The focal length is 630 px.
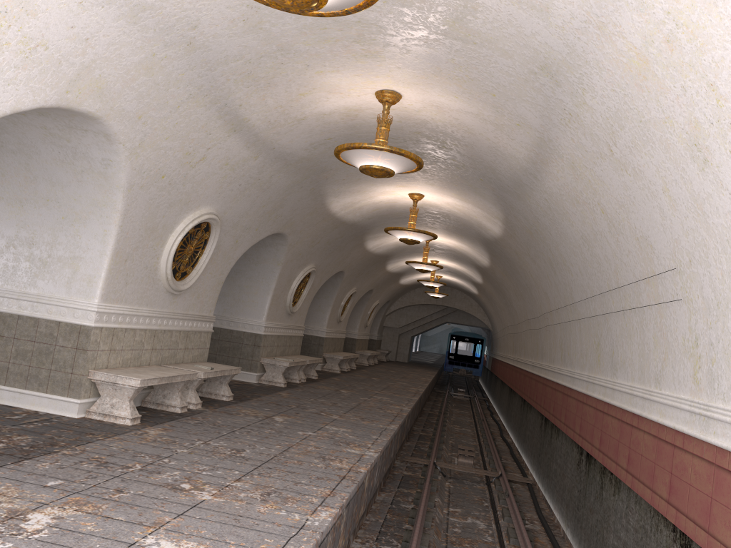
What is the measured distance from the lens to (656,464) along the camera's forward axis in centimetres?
523

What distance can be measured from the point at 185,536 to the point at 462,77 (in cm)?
462

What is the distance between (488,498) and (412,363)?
871 inches

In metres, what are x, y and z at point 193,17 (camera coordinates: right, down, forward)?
(-1.38, -2.07, 5.10)

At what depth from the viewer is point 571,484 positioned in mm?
8952

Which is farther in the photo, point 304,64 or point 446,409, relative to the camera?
point 446,409

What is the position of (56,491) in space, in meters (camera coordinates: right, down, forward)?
(-2.06, 1.45, 4.22)

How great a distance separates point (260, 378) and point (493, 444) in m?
5.69

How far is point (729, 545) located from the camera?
12.3ft

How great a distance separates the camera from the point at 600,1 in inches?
147

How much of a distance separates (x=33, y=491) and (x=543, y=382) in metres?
9.98

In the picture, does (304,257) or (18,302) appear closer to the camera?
(18,302)

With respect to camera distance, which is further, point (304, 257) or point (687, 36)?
point (304, 257)

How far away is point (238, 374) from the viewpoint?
1267 centimetres

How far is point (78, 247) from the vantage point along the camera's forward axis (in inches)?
270

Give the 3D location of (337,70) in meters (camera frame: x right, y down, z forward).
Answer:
(-0.29, -2.09, 6.53)

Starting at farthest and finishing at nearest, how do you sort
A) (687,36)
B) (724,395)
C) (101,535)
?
1. (724,395)
2. (101,535)
3. (687,36)

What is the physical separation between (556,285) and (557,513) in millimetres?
3503

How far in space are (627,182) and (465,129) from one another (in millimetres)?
2697

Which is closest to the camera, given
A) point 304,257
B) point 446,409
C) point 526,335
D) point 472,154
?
point 472,154

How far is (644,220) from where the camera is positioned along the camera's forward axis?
5.17 m

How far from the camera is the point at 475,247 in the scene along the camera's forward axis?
1553 centimetres

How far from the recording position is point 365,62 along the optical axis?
20.7 feet
